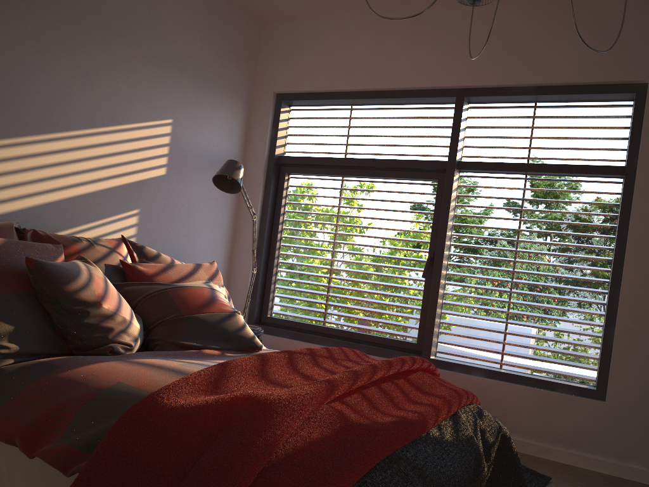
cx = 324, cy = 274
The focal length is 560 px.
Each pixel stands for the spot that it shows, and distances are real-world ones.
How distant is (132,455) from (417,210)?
9.89ft

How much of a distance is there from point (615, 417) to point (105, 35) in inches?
147

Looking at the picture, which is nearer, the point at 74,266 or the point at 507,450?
the point at 74,266

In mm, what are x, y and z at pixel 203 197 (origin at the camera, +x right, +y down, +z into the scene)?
(-906, -574, 4189)

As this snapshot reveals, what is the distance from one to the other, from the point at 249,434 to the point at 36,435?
755 millimetres

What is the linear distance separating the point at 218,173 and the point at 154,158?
0.52 metres

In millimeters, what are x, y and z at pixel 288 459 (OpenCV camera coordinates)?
(-94, 487, 1479)

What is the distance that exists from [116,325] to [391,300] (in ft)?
7.40

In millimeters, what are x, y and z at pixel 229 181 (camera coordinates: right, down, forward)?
(-625, -611, 3677)

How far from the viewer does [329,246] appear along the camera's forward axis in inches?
174

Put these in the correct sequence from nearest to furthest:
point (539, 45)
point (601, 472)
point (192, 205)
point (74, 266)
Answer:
point (74, 266) < point (601, 472) < point (539, 45) < point (192, 205)

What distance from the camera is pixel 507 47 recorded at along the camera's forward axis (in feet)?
12.2

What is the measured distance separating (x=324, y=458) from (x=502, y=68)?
3.12 m

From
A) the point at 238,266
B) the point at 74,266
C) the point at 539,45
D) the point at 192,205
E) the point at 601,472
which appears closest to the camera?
the point at 74,266

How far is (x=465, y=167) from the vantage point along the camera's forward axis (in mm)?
3908

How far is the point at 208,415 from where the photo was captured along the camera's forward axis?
161cm

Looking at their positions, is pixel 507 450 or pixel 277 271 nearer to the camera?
pixel 507 450

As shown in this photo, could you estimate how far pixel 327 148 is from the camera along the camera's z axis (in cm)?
447

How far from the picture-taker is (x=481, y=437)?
2597 mm

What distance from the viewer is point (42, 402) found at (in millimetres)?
1833

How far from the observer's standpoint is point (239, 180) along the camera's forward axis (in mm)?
3530

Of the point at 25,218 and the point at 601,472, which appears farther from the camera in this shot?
the point at 601,472

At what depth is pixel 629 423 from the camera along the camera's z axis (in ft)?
10.8
